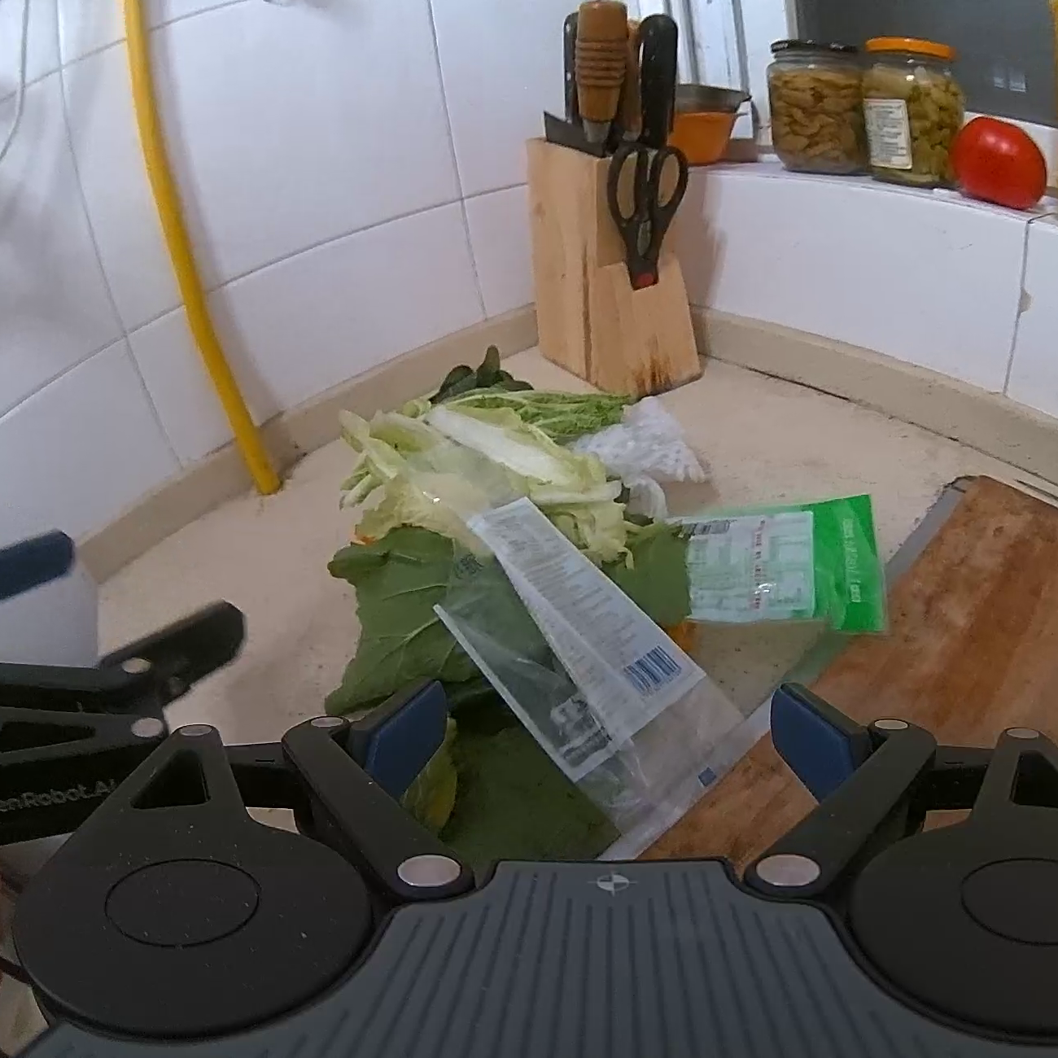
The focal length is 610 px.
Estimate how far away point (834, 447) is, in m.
0.392
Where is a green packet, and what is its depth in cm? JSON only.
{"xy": [801, 560], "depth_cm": 24.3}
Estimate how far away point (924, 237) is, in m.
0.334
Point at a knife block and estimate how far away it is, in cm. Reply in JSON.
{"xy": [624, 339], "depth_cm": 44.3}
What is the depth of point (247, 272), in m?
0.391
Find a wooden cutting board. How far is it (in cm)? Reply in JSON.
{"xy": [1027, 615], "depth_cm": 22.6}
